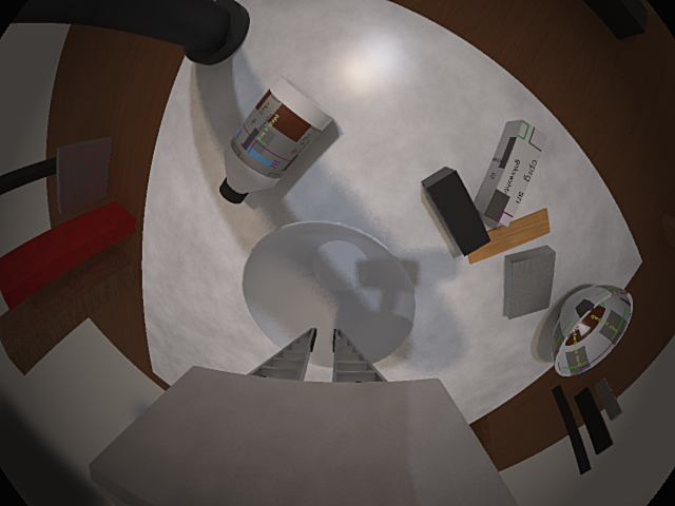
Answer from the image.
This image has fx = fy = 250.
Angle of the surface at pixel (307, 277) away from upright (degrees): 36 deg
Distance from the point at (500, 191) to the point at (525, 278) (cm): 11.5 cm
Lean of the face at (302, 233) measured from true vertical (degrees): 30 deg
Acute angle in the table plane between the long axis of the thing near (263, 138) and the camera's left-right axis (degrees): 46 deg
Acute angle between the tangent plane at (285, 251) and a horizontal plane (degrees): 58 deg
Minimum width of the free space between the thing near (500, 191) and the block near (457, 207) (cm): 0.5 cm
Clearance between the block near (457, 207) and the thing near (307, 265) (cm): 5.8 cm
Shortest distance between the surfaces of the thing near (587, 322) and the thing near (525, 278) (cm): 2.3 cm
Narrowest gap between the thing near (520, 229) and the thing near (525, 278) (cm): 0.7 cm
